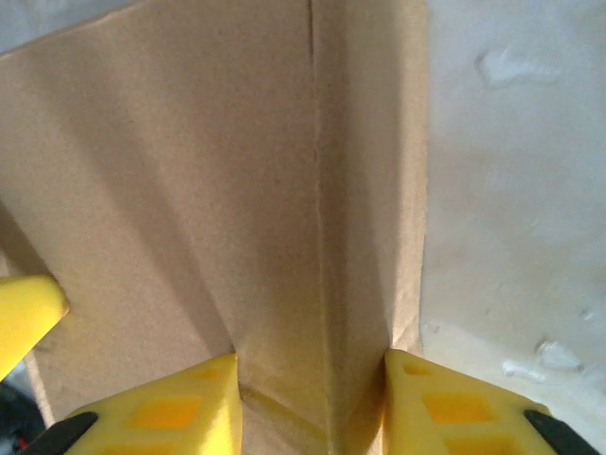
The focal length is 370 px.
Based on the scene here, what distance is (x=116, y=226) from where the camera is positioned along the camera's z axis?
104 millimetres

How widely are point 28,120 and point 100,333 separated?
71mm

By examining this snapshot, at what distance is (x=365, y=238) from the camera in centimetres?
7.6

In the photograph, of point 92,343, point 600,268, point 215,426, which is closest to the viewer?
point 215,426

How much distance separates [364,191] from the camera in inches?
2.85

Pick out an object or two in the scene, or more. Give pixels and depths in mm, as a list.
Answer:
- box (189, 172): 83 mm

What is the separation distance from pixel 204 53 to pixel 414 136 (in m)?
0.049

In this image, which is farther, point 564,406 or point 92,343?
point 92,343

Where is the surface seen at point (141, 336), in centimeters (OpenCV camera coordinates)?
(-4.9, 3.2, 11.3)

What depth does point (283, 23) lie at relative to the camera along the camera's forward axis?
0.063 meters

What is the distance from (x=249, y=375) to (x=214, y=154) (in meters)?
0.052

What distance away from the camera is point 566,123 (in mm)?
79

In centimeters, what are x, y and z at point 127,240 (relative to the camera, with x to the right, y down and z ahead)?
(-4.9, 0.2, 10.3)

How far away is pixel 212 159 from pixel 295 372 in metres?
0.049

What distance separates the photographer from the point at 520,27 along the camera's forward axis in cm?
7.8

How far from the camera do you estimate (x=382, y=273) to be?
8.4 cm

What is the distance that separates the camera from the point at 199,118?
7.7cm
